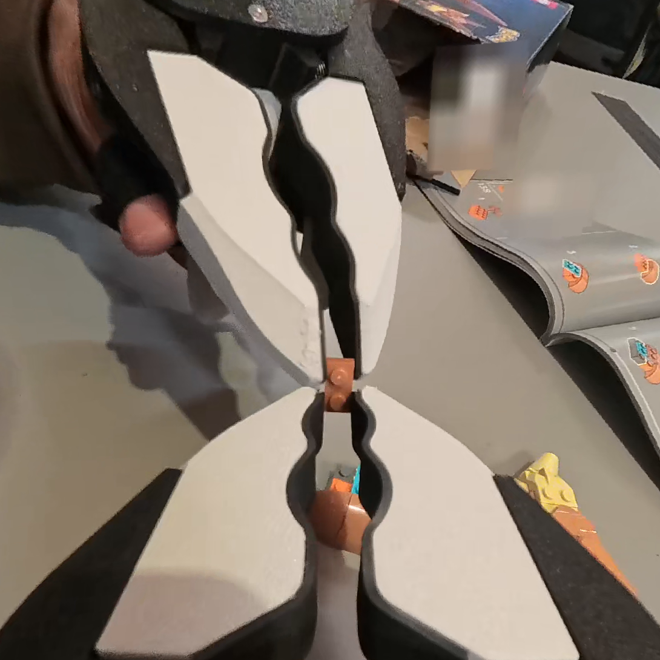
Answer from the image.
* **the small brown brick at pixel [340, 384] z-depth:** 13.5 centimetres
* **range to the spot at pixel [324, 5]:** 17.2 centimetres
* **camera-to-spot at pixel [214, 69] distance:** 14.9 centimetres
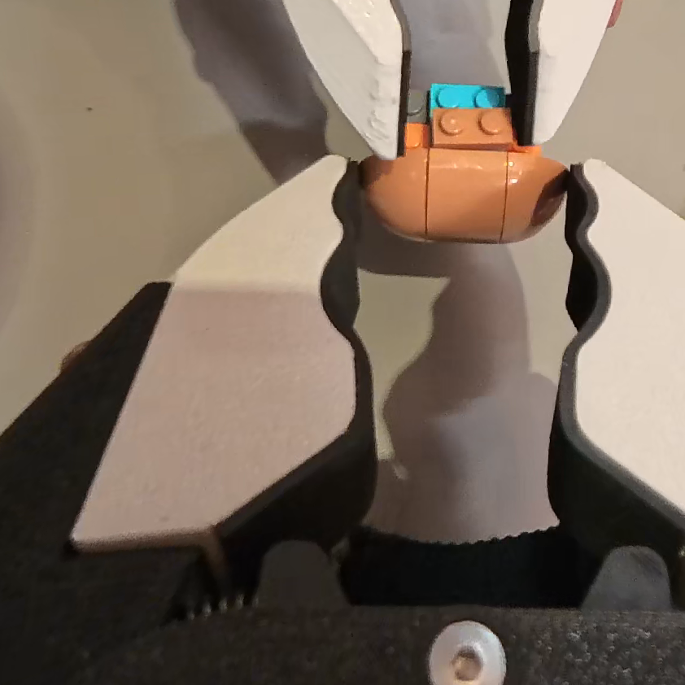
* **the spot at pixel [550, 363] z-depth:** 18.2 centimetres
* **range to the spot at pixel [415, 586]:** 16.9 centimetres
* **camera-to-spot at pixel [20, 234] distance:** 18.9 centimetres
